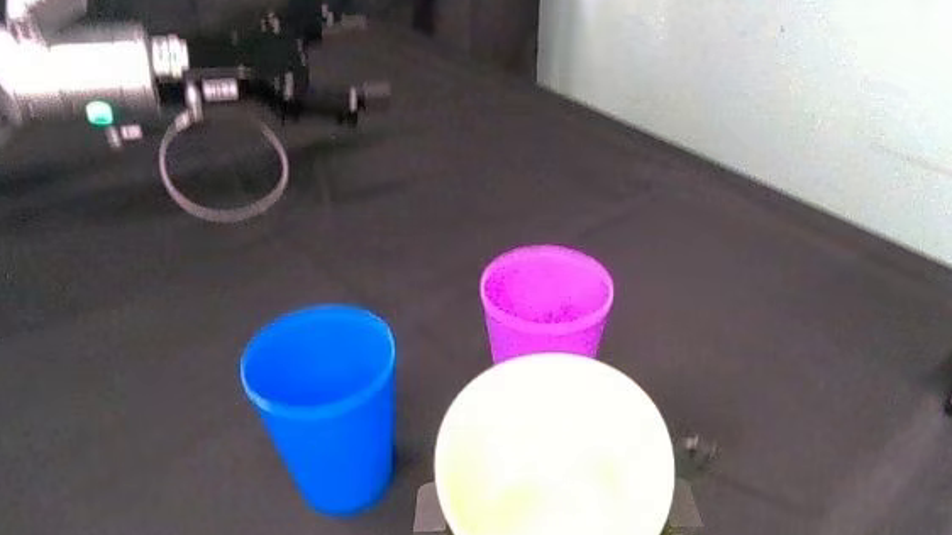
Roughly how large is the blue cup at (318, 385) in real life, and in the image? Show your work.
Physical size ≈ 9.4 cm
Edges: (318, 307), (318, 510)
Size in the image = 510 − 307 = 203 px
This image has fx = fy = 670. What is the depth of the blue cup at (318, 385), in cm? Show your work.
Depth = focal length × physical size ÷ size in the image = 670 × 9.4 ÷ 203 = 31.0 cm
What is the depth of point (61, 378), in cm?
38.0
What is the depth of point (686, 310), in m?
0.437
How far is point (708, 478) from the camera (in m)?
0.333
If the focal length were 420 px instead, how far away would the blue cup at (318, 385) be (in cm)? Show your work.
Depth = focal length × physical size ÷ size in the image = 420 × 9.4 ÷ 203 = 19.4 cm
